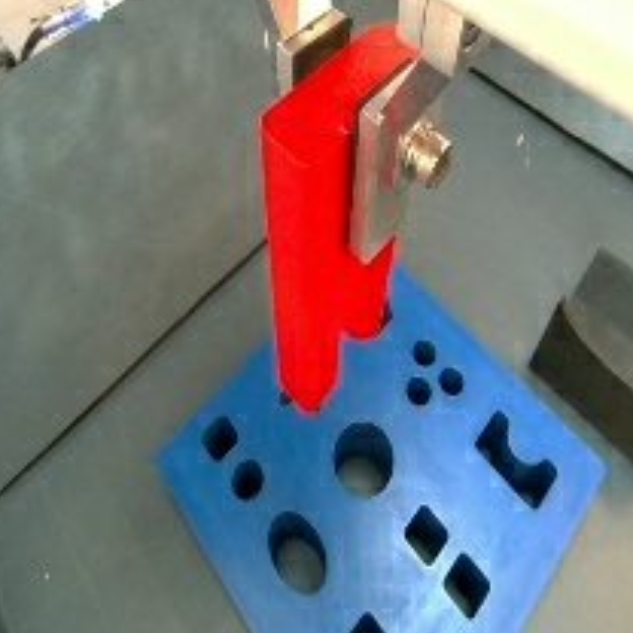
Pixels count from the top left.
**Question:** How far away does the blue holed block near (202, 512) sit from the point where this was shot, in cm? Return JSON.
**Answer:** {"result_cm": 33.0}

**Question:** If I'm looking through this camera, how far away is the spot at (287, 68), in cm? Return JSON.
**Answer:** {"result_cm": 13.1}

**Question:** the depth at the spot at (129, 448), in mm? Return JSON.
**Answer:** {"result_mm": 404}

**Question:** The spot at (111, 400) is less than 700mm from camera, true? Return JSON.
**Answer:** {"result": true}

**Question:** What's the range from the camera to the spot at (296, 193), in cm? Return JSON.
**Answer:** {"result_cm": 12.2}

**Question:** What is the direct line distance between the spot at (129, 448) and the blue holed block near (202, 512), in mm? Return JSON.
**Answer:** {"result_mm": 111}

